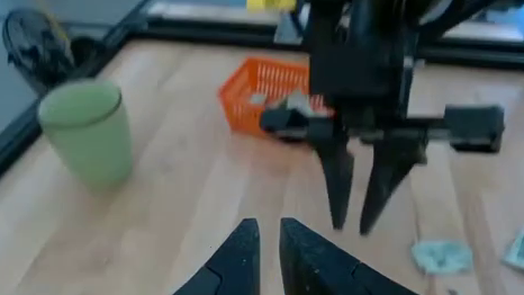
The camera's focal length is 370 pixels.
Swinging the camera to the left, is the green cup lost from view earlier or later than the middle of the current shot?
A. later B. earlier
=> A
From the wrist camera's view, if the gripper slides left, is it moving away from or toward the green cup?
A. away from B. toward
=> B
